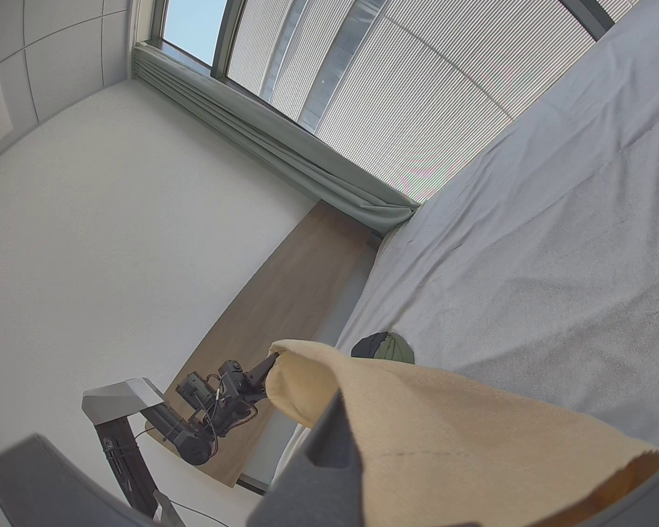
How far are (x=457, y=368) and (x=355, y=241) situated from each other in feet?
3.726

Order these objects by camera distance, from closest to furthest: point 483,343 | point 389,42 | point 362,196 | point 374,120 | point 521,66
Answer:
point 483,343, point 521,66, point 389,42, point 374,120, point 362,196

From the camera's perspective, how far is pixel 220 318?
1020 millimetres

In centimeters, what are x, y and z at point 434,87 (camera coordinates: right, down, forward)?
(46.6, -82.1, 89.3)

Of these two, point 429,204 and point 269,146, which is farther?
point 269,146

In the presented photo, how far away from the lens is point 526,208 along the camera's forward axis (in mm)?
418

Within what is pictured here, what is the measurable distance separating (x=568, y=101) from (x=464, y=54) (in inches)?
22.17

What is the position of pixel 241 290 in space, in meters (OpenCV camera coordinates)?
(-0.405, 0.126, 1.103)

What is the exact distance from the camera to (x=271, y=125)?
126.3 cm

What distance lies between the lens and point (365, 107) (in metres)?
1.115

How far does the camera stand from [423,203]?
1.223m

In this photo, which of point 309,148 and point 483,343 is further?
point 309,148

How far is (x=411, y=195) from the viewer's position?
4.349 feet

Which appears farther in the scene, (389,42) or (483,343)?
(389,42)

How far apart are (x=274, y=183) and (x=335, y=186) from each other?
1.394ft

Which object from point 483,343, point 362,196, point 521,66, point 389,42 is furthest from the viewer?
point 362,196

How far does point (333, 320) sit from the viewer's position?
3.923 feet

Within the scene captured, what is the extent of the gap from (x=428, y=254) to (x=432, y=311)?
0.271m

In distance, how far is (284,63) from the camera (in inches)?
45.01

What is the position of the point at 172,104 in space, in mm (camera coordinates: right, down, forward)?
(-1240, -1158, 1480)

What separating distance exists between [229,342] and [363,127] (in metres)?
1.235

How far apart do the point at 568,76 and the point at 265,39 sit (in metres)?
1.542

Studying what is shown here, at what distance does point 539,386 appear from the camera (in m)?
0.215
